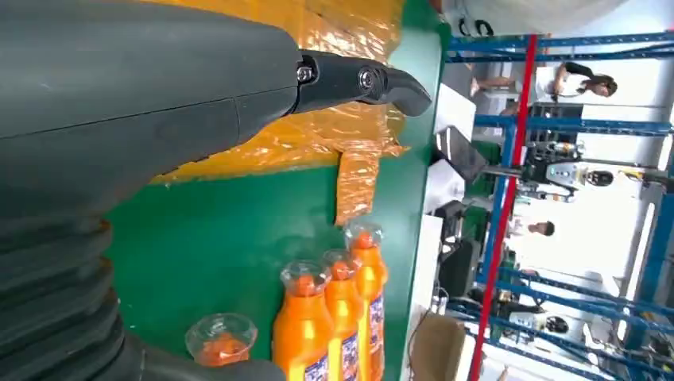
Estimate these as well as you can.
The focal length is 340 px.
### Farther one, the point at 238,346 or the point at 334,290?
That would be the point at 334,290.

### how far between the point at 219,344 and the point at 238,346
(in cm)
About 1.8 cm, straight-line.

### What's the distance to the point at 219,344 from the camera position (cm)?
Maybe 31.5 cm.

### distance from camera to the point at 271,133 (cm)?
36.1 cm or so.

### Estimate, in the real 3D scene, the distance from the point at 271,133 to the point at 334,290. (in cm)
About 22.5 cm, straight-line.

